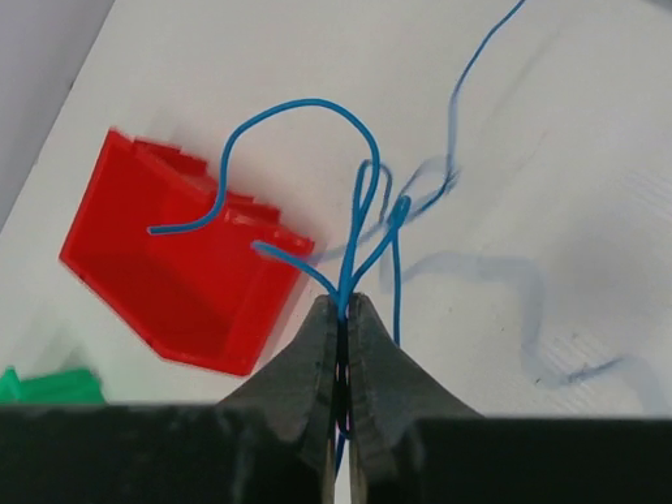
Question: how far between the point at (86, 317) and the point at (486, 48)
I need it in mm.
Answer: around 447 mm

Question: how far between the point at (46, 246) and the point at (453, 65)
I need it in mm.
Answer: around 461 mm

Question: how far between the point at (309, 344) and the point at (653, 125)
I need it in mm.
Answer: around 305 mm

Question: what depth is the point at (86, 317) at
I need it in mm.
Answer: around 566 mm

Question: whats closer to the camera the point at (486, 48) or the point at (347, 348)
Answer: the point at (347, 348)

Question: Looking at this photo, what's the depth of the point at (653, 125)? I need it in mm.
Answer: around 323 mm

